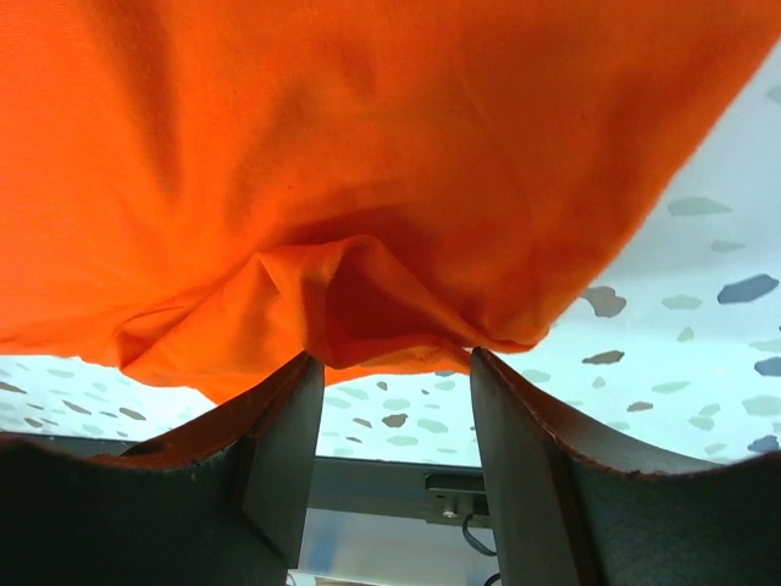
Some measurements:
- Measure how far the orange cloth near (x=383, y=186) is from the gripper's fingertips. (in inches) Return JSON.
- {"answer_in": 2.1}
